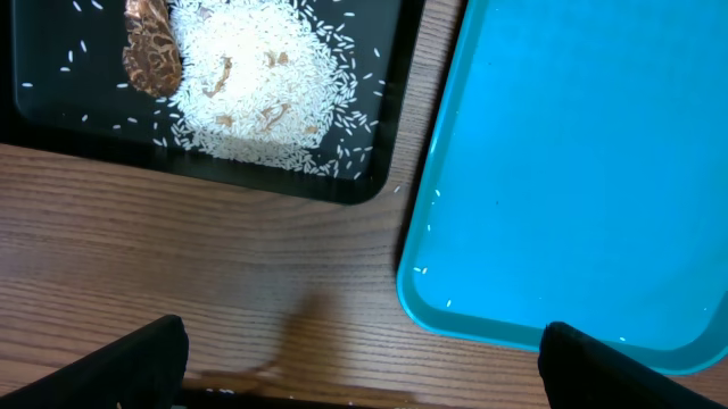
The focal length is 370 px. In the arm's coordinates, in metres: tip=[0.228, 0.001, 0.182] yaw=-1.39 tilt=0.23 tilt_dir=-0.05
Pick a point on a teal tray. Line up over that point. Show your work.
Teal tray: pixel (570, 227)
Where the gripper would land: (350, 200)
Error right in the picture: about 0.177 m
Error up in the picture: about -0.028 m
Picture right, in the arm's axes = (cos(yaw), sin(yaw)) = (cos(-1.39), sin(-1.39)) = (0.180, -0.984)
Picture up, in the arm's axes = (-sin(yaw), cos(yaw)) = (0.984, 0.180)
Move = error right * picture right + error up * picture up = 0.177 * (0.180, -0.984) + (-0.028) * (0.984, 0.180) = (0.004, -0.179) m
Target = tip + move = (0.228, 0.001) + (0.004, -0.179) = (0.232, -0.178) m
Distance to move = sqrt(0.004^2 + (-0.179)^2) = 0.179 m
Lined up before moving (within 0.02 m)? 0.179 >= 0.02, so no
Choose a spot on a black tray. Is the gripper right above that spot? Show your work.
Black tray: pixel (49, 27)
Where the gripper would land: (350, 200)
Error right in the picture: about -0.199 m
Error up in the picture: about 0.112 m
Picture right, in the arm's axes = (cos(yaw), sin(yaw)) = (cos(-1.39), sin(-1.39)) = (0.180, -0.984)
Picture up, in the arm's axes = (-sin(yaw), cos(yaw)) = (0.984, 0.180)
Move = error right * picture right + error up * picture up = -0.199 * (0.180, -0.984) + 0.112 * (0.984, 0.180) = (0.074, 0.216) m
Target = tip + move = (0.228, 0.001) + (0.074, 0.216) = (0.302, 0.217) m
Distance to move = sqrt(0.074^2 + 0.216^2) = 0.228 m
Lined up (within 0.02 m)? 0.228 >= 0.02, so no
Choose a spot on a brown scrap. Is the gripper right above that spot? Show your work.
Brown scrap: pixel (229, 63)
Where the gripper would land: (350, 200)
Error right in the picture: about -0.082 m
Error up in the picture: about 0.090 m
Picture right, in the arm's axes = (cos(yaw), sin(yaw)) = (cos(-1.39), sin(-1.39)) = (0.180, -0.984)
Picture up, in the arm's axes = (-sin(yaw), cos(yaw)) = (0.984, 0.180)
Move = error right * picture right + error up * picture up = -0.082 * (0.180, -0.984) + 0.090 * (0.984, 0.180) = (0.074, 0.097) m
Target = tip + move = (0.228, 0.001) + (0.074, 0.097) = (0.302, 0.098) m
Distance to move = sqrt(0.074^2 + 0.097^2) = 0.122 m
Lined up (within 0.02 m)? 0.122 >= 0.02, so no
